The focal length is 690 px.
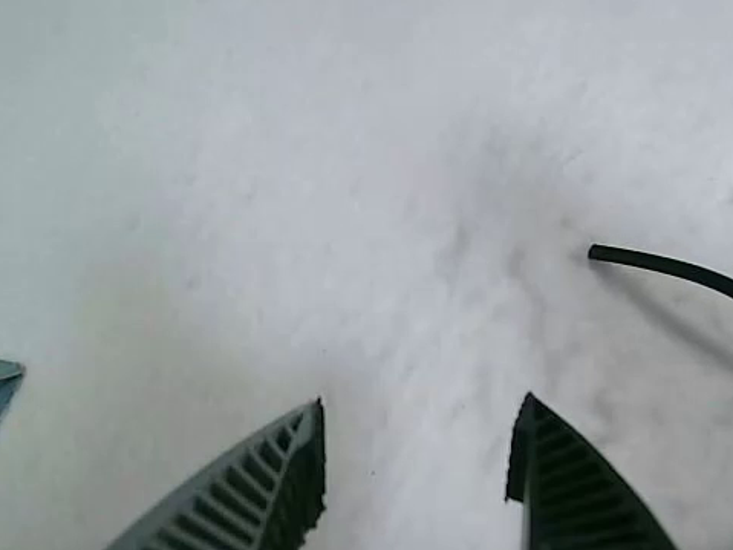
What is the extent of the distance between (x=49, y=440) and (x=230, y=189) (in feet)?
0.352

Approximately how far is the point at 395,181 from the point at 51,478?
0.151 m

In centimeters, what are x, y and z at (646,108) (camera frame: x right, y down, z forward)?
(10.2, -6.1, 25.4)

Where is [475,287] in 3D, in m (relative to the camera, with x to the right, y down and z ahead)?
(0.036, 0.004, 0.227)

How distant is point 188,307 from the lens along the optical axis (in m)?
0.239

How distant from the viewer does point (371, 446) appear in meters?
0.205

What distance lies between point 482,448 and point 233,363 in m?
0.084

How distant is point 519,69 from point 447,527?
0.175 meters

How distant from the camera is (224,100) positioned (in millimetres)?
287

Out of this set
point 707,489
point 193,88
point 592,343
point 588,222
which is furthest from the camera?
point 193,88

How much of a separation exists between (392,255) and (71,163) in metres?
0.141

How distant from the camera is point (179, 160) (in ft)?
0.898

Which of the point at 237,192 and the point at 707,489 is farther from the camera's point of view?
the point at 237,192

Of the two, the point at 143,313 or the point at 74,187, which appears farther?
the point at 74,187

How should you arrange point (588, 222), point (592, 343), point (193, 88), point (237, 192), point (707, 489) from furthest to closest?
point (193, 88) > point (237, 192) > point (588, 222) > point (592, 343) > point (707, 489)

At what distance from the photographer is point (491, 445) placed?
0.656 feet

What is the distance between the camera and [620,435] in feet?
0.644

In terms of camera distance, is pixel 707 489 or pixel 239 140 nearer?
pixel 707 489

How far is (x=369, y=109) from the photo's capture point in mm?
273

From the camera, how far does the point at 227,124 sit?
0.279 meters

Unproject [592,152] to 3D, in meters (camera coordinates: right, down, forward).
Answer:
(0.081, -0.044, 0.247)

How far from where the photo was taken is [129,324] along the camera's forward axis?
23.8cm

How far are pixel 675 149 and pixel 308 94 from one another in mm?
140
